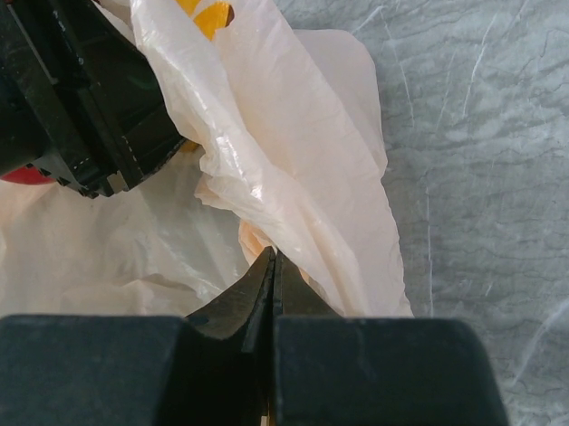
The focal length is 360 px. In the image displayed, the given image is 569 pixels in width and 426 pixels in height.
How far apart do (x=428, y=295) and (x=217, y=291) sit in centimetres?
12.4

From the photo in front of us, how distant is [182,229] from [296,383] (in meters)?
0.219

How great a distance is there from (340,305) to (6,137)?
0.139 metres

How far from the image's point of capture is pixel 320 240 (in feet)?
0.407

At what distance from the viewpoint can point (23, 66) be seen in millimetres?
124

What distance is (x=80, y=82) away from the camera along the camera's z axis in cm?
14.0

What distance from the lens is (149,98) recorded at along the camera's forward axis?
0.554 feet

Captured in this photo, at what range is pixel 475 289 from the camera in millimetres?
166

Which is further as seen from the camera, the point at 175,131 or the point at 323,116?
the point at 175,131

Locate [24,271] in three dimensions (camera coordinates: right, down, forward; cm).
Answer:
(-22.7, 5.1, 31.1)

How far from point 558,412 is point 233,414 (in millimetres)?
164

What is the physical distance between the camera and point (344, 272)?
0.124 m

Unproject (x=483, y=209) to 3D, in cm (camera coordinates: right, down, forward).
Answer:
(9.4, -0.2, 16.6)

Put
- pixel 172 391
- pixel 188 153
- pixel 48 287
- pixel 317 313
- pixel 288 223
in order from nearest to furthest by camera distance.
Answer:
pixel 172 391, pixel 317 313, pixel 288 223, pixel 188 153, pixel 48 287

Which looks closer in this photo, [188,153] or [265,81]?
[265,81]

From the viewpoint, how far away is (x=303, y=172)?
0.454 feet

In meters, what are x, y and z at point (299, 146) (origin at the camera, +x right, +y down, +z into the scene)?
(0.006, -0.027, 0.141)

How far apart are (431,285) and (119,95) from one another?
0.559ft

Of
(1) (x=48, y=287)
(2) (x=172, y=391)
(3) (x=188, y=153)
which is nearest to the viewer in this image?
(2) (x=172, y=391)

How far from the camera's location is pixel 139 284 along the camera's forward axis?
25.0 cm

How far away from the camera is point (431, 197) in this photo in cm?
17.6

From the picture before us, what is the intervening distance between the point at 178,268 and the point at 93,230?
88 millimetres

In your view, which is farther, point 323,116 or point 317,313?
point 323,116
